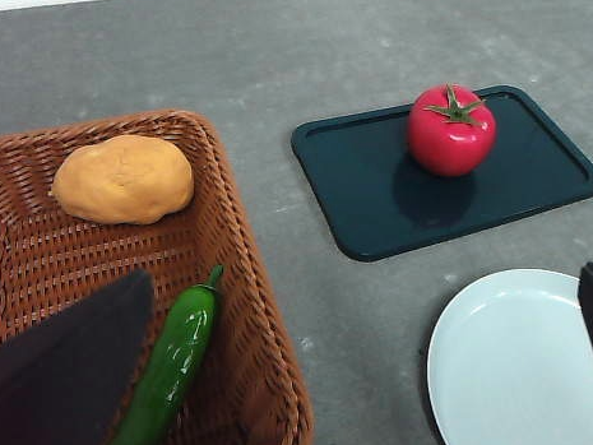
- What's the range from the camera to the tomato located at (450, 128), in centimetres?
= 49.6
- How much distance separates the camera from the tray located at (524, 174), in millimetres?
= 549
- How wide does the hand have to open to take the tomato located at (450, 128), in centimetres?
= 8.3
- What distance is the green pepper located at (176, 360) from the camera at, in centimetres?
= 34.5
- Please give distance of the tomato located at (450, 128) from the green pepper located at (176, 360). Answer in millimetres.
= 277
